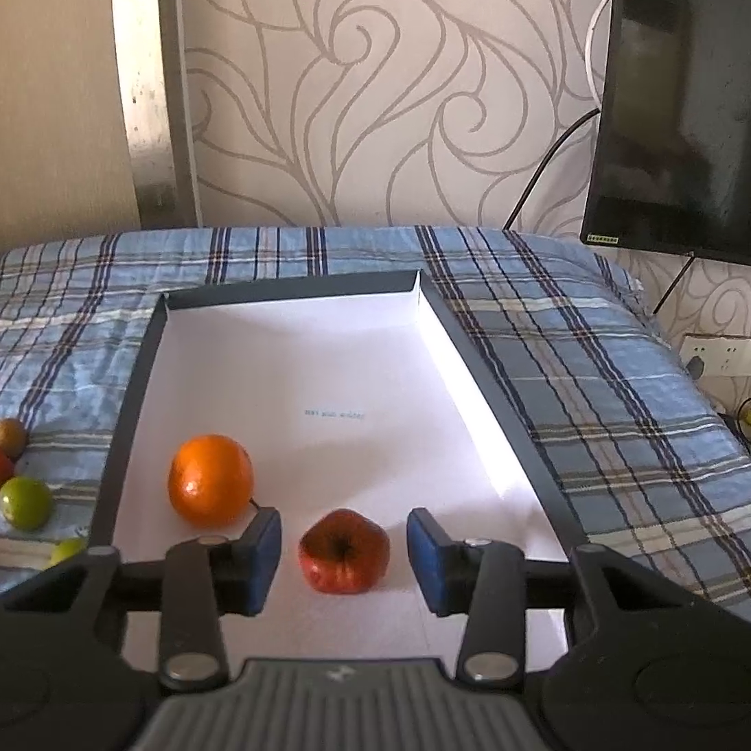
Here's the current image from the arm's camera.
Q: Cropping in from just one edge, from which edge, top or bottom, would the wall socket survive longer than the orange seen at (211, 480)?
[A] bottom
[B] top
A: A
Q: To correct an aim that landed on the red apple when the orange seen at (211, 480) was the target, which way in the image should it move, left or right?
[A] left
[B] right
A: A
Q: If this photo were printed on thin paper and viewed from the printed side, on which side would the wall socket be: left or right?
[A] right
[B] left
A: A
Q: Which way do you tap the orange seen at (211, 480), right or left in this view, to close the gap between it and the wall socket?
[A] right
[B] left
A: A
